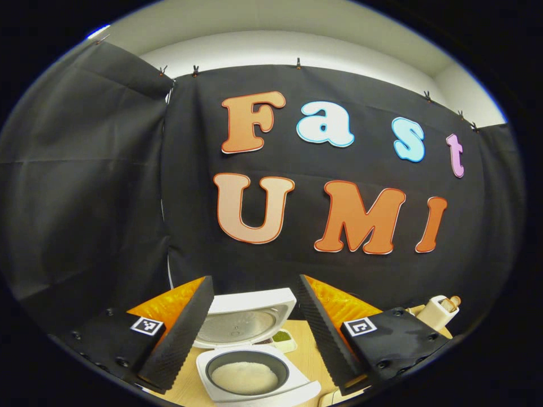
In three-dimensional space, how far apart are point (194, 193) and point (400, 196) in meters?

0.838

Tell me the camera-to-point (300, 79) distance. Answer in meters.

0.591

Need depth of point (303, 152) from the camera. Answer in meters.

0.615

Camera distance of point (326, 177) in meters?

0.611

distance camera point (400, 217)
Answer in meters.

0.579

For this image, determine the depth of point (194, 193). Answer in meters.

0.708

